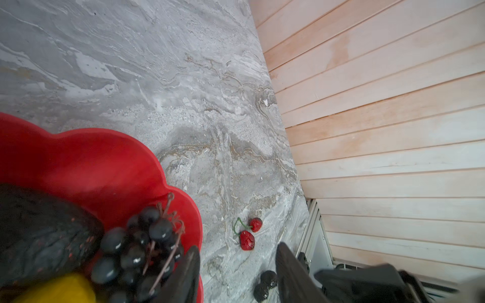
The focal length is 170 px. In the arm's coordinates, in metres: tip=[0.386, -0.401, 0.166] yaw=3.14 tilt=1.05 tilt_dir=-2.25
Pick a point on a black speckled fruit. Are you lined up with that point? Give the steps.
Black speckled fruit: at (268, 276)
Spot straight below the gripper: (165, 239)
Offset right in the picture ≈ 0.245 m
Offset up in the picture ≈ -0.096 m
Picture right, in the arm's axes = (cos(yaw), sin(yaw)) = (cos(3.14), sin(3.14)) = (-1.000, 0.002)
Picture up, in the arm's axes = (-sin(yaw), cos(yaw)) = (-0.002, -1.000)
Move = offset right * picture right + offset up * picture up = 0.245 * (-1.000, 0.002) + (-0.096) * (-0.002, -1.000) = (-0.245, 0.096) m
Goal = tip + move = (0.386, -0.401) + (-0.245, 0.096) = (0.141, -0.305) m
Distance to move = sqrt((-0.245)^2 + 0.096^2) = 0.263 m
Lined up (within 0.02 m)? 0.263 >= 0.02, so no
